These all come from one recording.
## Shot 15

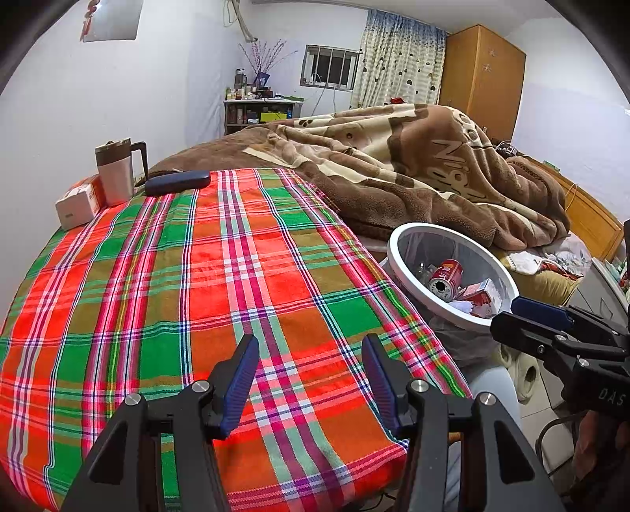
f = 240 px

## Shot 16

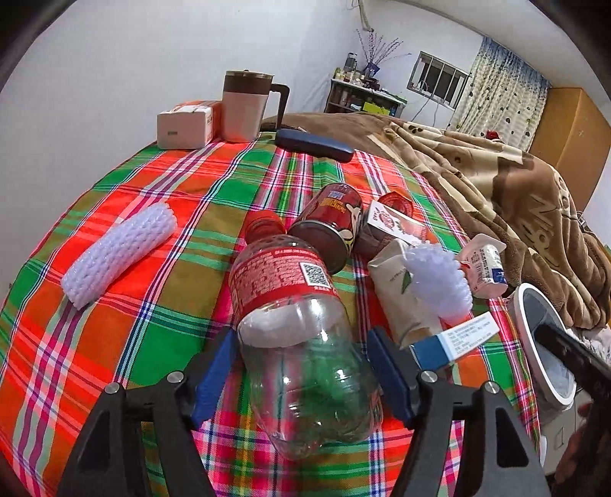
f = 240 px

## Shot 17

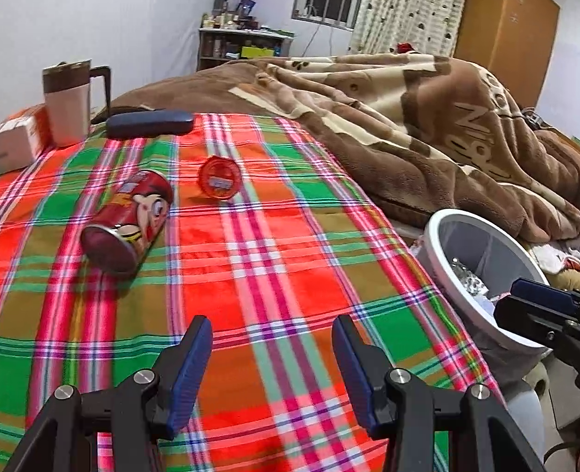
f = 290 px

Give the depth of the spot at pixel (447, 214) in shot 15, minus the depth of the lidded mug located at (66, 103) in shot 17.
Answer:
12.6 inches
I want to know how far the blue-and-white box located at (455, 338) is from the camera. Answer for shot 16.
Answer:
4.3 inches
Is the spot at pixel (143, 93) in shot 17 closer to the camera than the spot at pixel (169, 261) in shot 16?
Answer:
nope
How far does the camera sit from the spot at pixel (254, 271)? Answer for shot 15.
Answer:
10.6 inches
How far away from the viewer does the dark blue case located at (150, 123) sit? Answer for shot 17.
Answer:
15.1 inches
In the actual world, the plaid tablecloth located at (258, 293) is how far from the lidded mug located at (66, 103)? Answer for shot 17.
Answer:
16.0 inches
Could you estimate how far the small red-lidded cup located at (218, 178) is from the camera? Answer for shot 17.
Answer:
11.0 inches
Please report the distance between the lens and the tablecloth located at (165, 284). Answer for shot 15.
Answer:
9.3 inches
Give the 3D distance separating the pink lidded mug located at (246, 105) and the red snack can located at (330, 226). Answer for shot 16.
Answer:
12.4 inches
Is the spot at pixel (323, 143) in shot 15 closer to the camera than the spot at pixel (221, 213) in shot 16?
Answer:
nope
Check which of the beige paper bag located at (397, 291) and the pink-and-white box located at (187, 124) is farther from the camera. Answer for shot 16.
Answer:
the pink-and-white box
